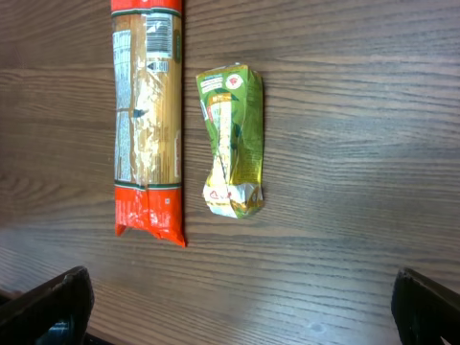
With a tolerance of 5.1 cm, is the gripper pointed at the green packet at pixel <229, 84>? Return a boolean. true
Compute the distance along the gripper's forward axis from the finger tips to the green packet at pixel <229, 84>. roughly 0.209 m
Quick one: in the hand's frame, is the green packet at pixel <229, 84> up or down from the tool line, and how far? up: 0.027 m
